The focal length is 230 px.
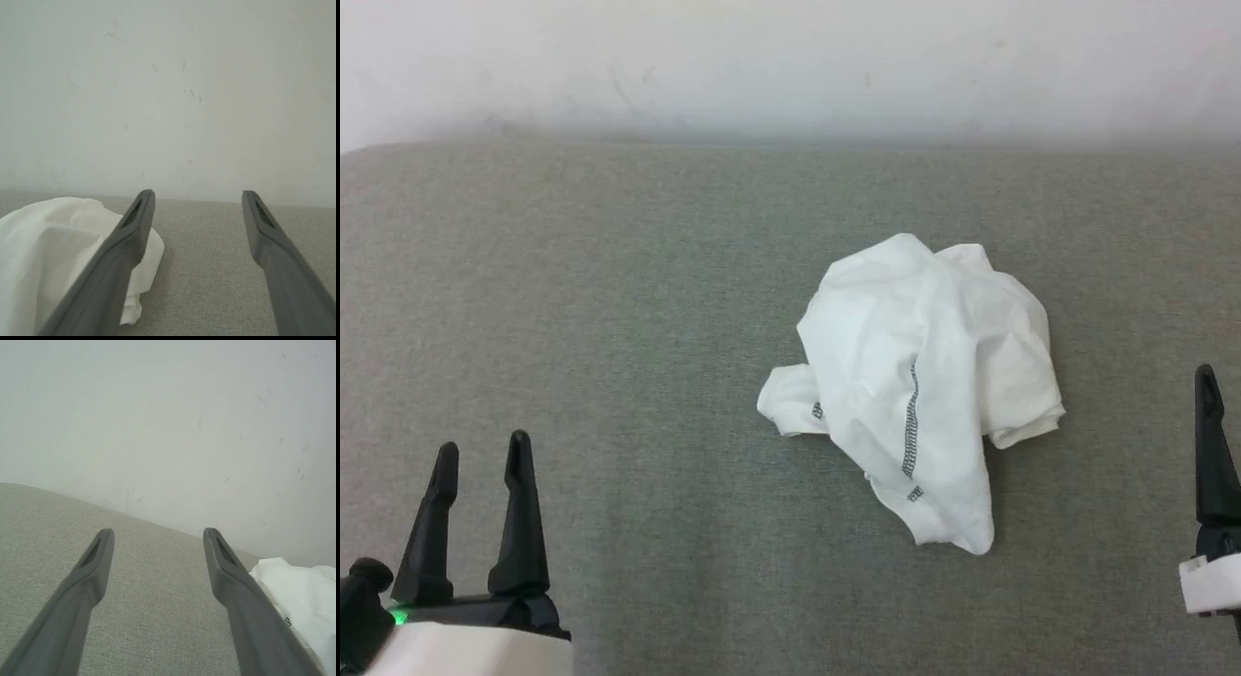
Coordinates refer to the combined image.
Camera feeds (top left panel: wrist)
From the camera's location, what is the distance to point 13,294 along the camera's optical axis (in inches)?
6.95

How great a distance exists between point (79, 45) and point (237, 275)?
53.7 cm

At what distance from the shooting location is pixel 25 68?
0.57 m

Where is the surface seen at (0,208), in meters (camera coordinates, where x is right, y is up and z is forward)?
(-0.330, -0.079, 0.493)

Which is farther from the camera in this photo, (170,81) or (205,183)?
(205,183)

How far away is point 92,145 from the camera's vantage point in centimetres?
60.5

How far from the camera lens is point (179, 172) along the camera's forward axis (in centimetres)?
57.2

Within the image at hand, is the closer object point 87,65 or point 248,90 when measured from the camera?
point 248,90

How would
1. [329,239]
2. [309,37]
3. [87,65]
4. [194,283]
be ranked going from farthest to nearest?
[87,65], [309,37], [329,239], [194,283]

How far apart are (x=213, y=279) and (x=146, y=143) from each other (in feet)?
1.20

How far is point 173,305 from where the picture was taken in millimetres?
243

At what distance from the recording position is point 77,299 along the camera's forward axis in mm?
64

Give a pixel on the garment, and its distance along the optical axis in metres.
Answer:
[28, 261], 0.189 metres

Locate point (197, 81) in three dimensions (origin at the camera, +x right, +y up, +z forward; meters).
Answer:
(0.062, 0.180, 0.476)

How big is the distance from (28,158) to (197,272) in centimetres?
59.1

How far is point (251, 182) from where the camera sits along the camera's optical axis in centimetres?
53.3

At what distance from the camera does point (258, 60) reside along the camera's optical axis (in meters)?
0.43

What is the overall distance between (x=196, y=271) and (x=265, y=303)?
0.09 metres
